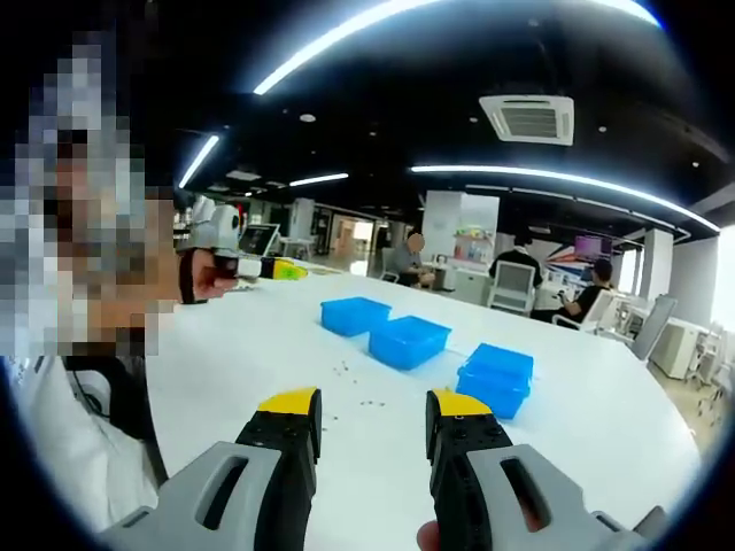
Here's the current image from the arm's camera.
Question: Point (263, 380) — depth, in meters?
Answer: 0.328 meters

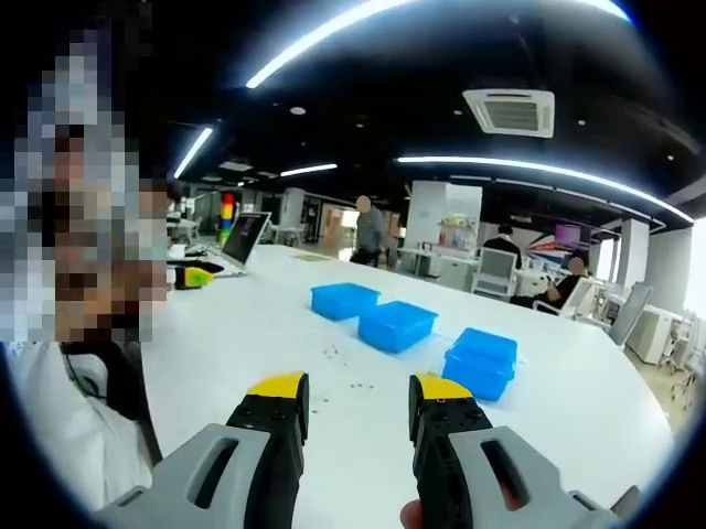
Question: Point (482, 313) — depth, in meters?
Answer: 0.748 meters

